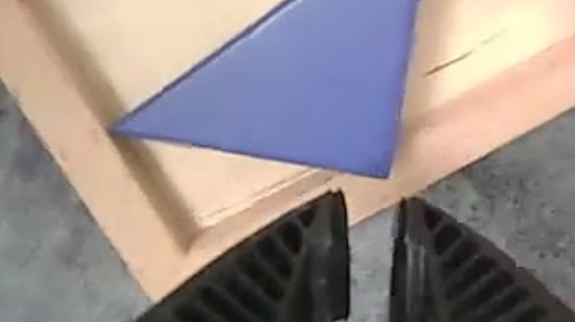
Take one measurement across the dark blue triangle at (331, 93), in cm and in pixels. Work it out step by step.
True size ~ 3.7 cm
Edges: (271, 10), (389, 172)
Size in pixels = sqrt((389 - 271)**2 + (172 - 10)**2) = 200 px
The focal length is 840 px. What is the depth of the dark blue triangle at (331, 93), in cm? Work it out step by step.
Depth = focal length * true size / size in pixels = 840 * 3.7 / 200 = 15.5 cm
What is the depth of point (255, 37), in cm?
14.8
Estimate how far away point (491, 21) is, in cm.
16.0
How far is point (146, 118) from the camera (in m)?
0.15
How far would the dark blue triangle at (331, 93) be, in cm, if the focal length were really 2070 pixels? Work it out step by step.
Depth = focal length * true size / size in pixels = 2070 * 3.7 / 200 = 38.3 cm
